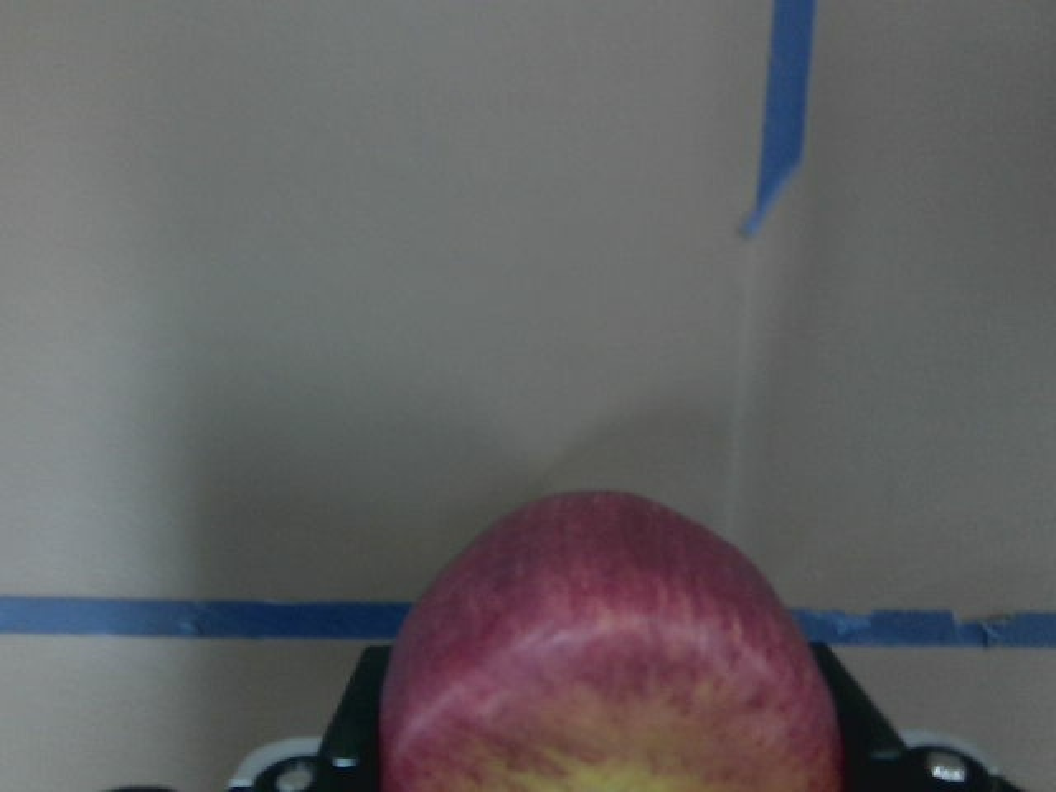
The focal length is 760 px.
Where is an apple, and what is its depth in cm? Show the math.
Pixel: (599, 647)
Edges: (396, 641), (804, 641)
Size in pixels = 804 - 396 = 408 px
Real size ~ 7.0 cm
Distance = focal length * real size / size in pixels = 760 * 7.0 / 408 = 13.0 cm
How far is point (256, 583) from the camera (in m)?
0.171
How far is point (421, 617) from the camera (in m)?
0.136
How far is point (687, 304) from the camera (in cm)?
16.6
